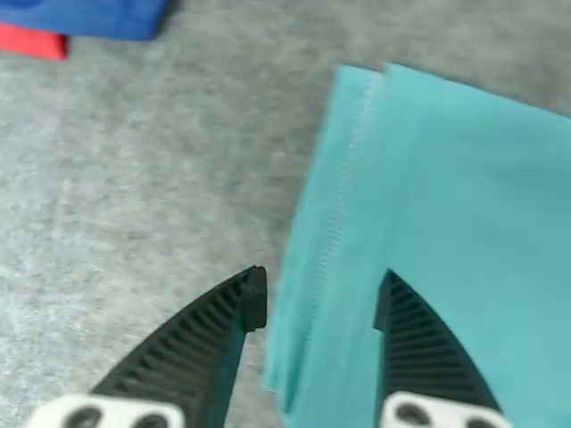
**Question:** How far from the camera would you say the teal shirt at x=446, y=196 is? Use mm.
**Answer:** Roughly 153 mm from the viewpoint.

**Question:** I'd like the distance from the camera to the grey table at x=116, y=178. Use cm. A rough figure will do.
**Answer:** It's 17 cm away.

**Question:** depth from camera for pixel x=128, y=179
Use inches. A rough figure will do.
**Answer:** About 7 in from the camera.

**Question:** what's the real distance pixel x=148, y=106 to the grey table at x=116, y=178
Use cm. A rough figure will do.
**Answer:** Around 3 cm.

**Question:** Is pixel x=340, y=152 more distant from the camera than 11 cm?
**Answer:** yes

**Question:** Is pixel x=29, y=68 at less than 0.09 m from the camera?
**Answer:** no

